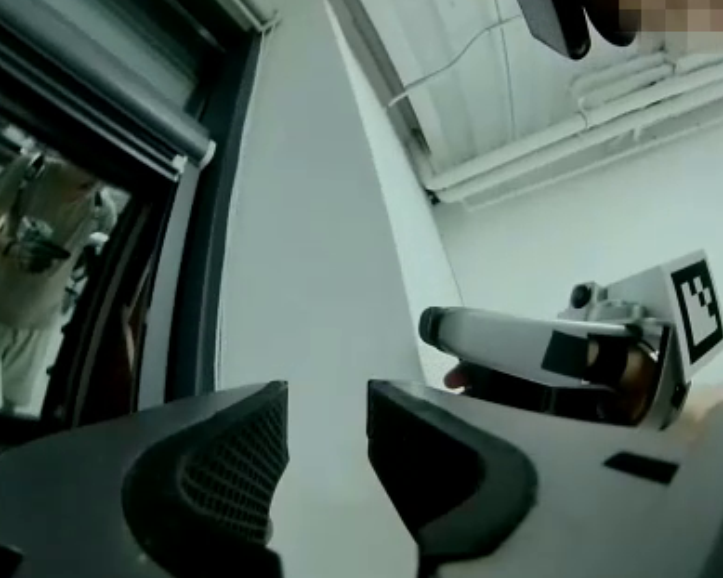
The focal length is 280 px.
| viewer distance to the spot at pixel [328, 201] (cm) | 30.3 |
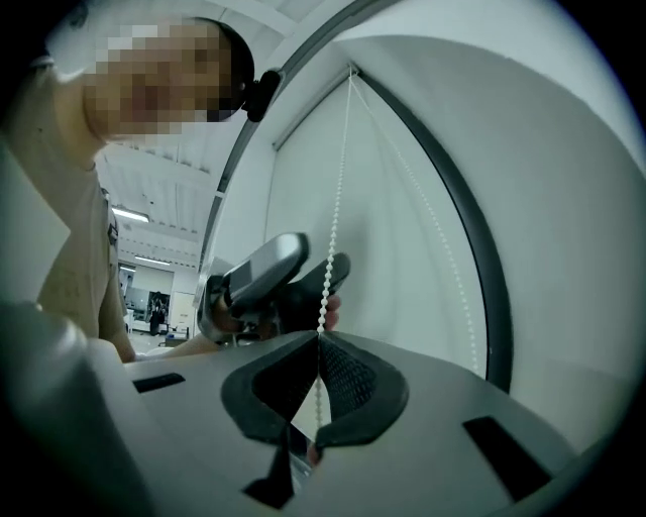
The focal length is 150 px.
| viewer distance to the spot at pixel [237, 176] (cm) | 75.3 |
